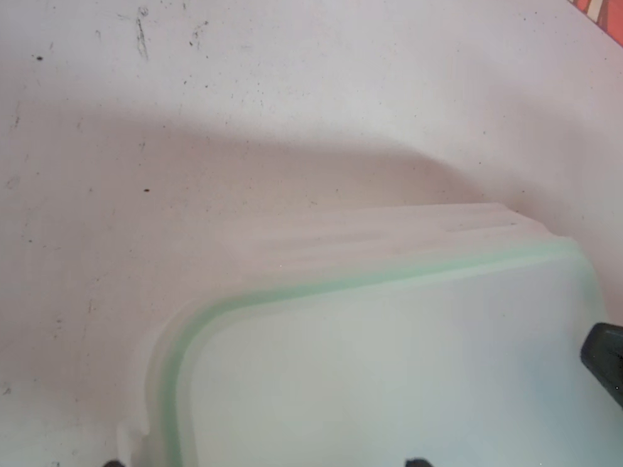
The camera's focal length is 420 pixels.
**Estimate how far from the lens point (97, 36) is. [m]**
0.163 meters

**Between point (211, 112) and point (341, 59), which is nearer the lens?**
point (211, 112)

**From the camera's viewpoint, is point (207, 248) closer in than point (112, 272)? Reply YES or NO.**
NO

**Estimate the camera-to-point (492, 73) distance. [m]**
0.320 meters

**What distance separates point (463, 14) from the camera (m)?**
0.314 meters

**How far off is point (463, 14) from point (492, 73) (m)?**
0.044 meters

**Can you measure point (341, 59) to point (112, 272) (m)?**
0.161 meters

